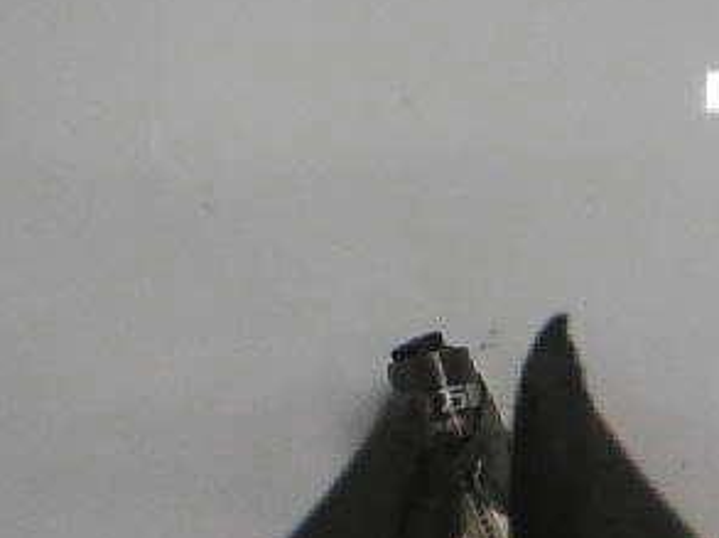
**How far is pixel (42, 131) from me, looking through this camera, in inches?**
Roughly 12.0 inches.

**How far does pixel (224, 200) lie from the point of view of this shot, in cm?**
Roughly 29.8 centimeters.

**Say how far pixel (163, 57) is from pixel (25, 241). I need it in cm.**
Roughly 5.8 centimeters.

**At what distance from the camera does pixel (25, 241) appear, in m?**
Roughly 0.309 meters.

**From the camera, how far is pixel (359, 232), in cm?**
Roughly 29.3 centimeters.

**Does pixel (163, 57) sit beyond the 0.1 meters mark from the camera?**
Yes.

